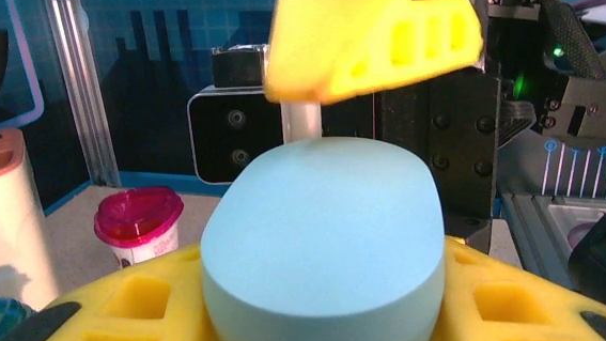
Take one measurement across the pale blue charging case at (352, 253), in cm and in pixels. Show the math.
True size ≈ 3.6 cm
Edge pixels: (201, 253), (443, 253)
Size in pixels = 443 − 201 = 242 px
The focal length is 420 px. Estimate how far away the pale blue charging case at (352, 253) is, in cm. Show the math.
Depth = focal length × true size / size in pixels = 420 × 3.6 / 242 = 6.2 cm
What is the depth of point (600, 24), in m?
0.25
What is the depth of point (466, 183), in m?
0.15
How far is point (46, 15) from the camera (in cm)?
68.3
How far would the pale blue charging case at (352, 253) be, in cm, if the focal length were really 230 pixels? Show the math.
Depth = focal length × true size / size in pixels = 230 × 3.6 / 242 = 3.4 cm
